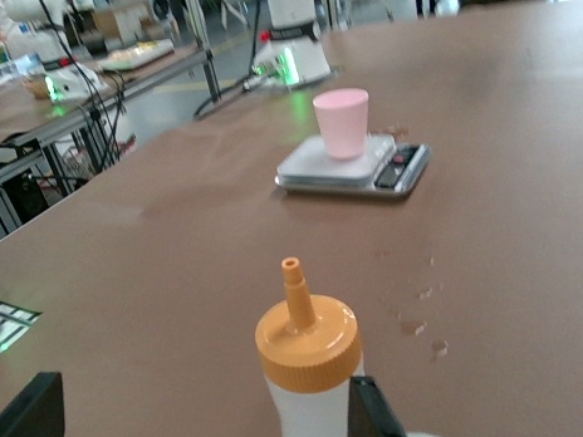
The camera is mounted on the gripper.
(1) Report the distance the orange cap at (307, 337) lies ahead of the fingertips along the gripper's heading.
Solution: Looks like 7.2 cm.
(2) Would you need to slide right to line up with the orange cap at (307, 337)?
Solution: yes
